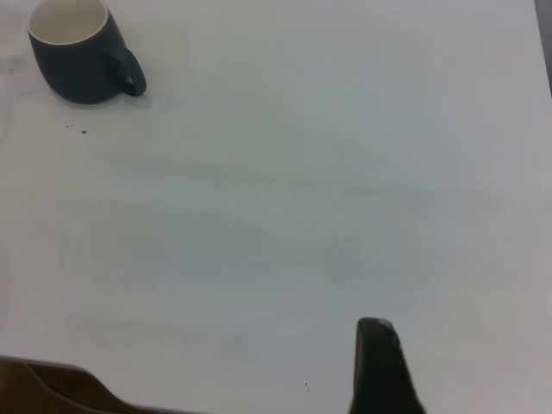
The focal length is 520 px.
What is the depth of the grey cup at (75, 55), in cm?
57.8
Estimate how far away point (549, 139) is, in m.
0.57
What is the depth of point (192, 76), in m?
0.61
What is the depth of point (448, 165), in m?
0.55
